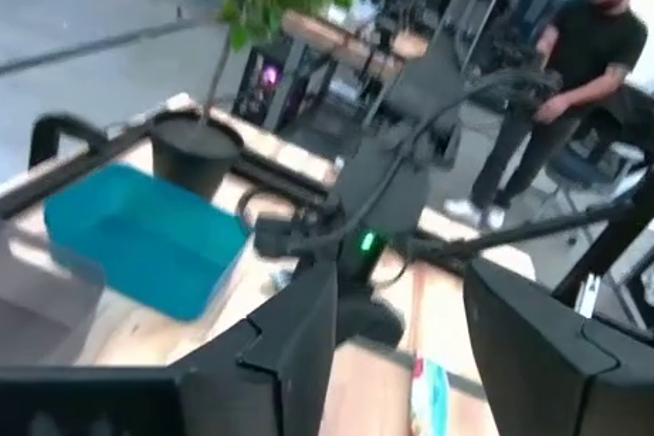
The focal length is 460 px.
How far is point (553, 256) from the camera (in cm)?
309.9
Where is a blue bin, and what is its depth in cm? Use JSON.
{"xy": [165, 243], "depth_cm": 53.7}
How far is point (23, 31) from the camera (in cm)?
255.8
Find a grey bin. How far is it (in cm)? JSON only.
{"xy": [0, 304], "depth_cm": 40.7}
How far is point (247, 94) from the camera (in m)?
2.531
